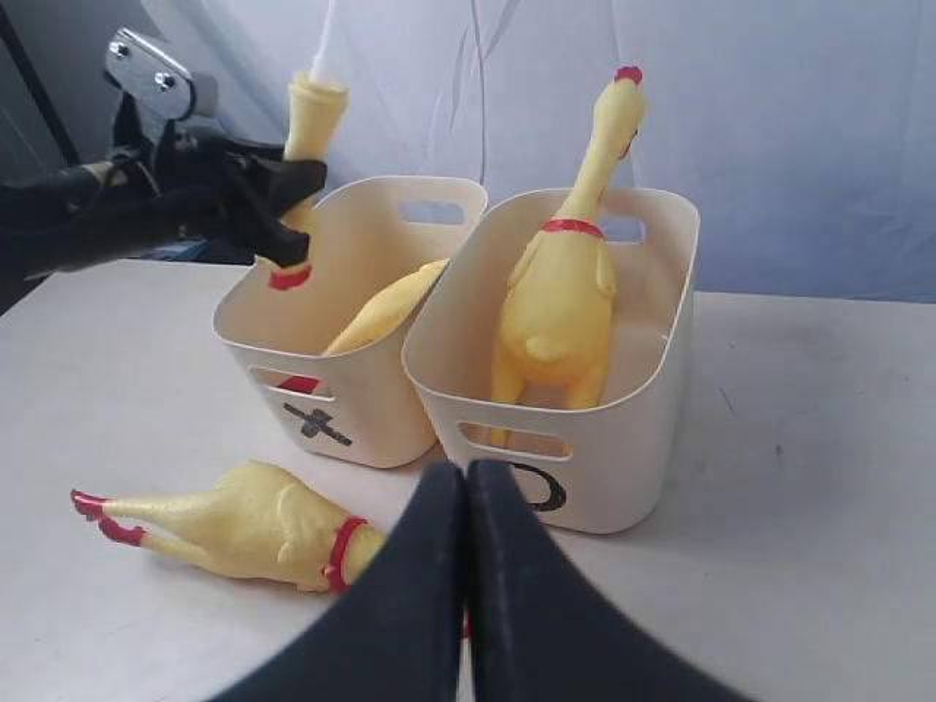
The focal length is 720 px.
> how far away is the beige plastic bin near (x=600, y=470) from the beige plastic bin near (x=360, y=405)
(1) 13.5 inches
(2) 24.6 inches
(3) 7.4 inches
(3)
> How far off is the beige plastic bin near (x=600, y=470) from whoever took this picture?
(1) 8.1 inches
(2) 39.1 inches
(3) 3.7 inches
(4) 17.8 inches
(4)
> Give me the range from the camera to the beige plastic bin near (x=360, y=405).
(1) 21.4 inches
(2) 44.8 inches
(1)
